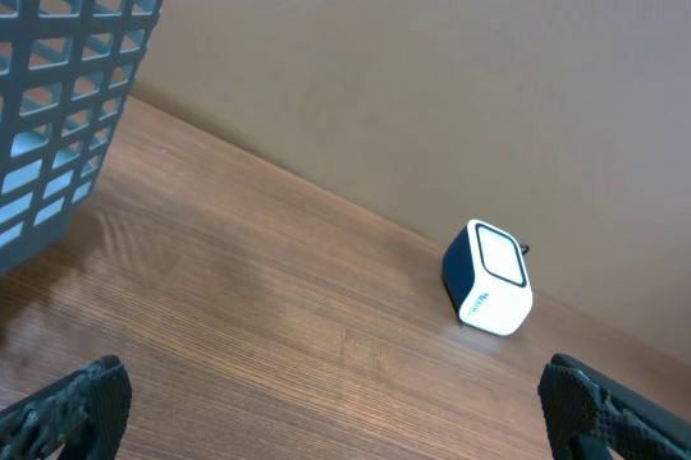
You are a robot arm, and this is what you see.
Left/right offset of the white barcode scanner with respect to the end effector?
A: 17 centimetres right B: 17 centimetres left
A: 17 centimetres right
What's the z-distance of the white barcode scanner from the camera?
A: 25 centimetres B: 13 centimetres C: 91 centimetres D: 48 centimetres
D: 48 centimetres
